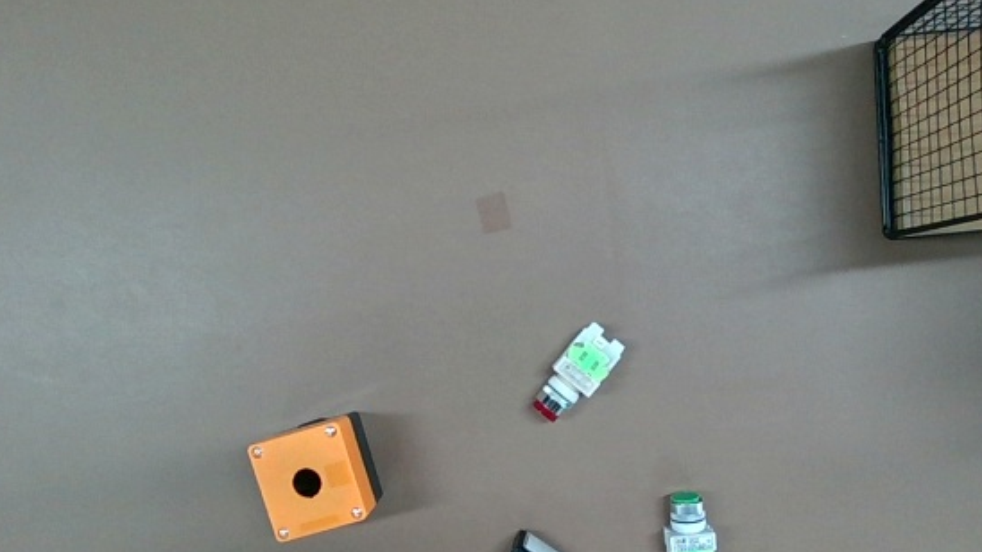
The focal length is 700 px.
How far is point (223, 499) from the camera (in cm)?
57.8
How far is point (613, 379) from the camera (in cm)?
56.9
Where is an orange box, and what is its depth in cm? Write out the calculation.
Location: (314, 472)
Edges: (261, 493), (371, 461)
Span in the image = √((371 - 261)² + (493 - 461)²) = 115 px
Actual span ≈ 8.4 cm
Depth = focal length · actual span / span in the image = 700 · 8.4 / 115 = 51.1 cm
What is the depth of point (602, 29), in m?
0.54
